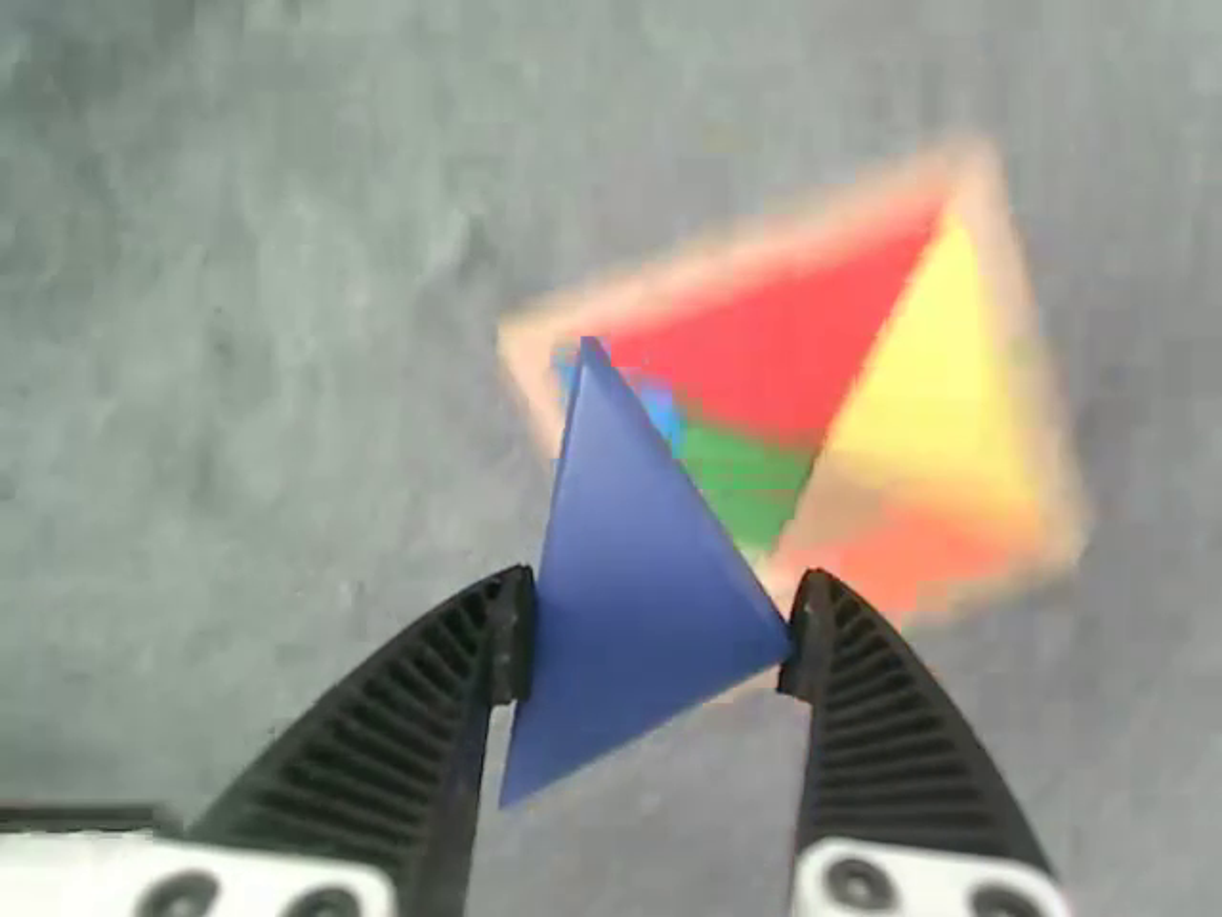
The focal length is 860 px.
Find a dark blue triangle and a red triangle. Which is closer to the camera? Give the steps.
Dark blue triangle: at (621, 505), depth ~ 12.4 cm
Red triangle: at (783, 344), depth ~ 20.6 cm
Depths: 12.4 < 20.6
Closer to the camera: dark blue triangle
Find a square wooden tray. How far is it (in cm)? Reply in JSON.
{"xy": [736, 247], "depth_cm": 20.3}
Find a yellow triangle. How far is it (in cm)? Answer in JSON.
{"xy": [936, 402], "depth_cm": 21.4}
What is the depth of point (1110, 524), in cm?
24.1
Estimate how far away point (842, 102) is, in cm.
19.6
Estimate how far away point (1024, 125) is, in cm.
20.1
